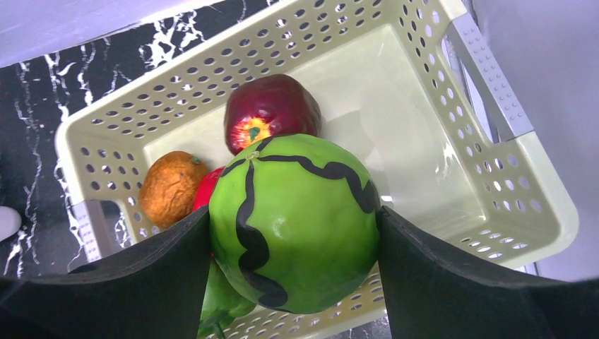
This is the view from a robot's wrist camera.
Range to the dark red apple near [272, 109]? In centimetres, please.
20.1 cm
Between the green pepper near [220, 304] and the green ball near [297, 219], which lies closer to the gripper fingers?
the green ball
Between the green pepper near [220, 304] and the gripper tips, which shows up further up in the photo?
the gripper tips
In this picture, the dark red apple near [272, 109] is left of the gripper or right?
left
